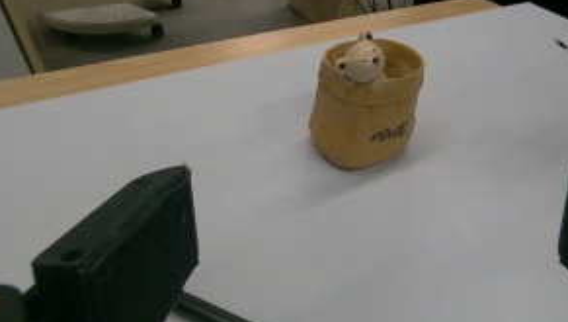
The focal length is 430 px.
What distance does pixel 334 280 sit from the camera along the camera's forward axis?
9.98 inches

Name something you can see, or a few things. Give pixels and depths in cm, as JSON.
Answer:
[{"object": "tan pouch-shaped pot", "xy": [367, 106], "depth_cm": 29.0}]

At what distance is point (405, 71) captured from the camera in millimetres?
327

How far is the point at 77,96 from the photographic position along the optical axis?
0.415 metres

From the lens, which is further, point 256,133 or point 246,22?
point 246,22

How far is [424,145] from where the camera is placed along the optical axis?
35.2 centimetres

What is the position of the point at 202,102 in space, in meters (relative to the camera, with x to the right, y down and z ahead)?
(-0.074, -0.054, 0.404)

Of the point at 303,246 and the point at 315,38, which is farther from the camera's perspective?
the point at 315,38

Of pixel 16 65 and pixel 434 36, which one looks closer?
pixel 434 36

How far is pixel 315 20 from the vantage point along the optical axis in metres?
2.046

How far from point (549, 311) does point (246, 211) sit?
0.200 metres

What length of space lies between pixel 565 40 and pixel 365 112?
1.347 ft

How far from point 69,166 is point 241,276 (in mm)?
169

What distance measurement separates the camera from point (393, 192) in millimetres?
310

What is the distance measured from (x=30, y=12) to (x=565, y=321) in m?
1.506

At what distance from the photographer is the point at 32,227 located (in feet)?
0.960

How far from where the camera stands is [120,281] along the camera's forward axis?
70mm

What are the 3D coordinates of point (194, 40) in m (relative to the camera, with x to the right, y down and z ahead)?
(-0.384, -0.528, 1.903)
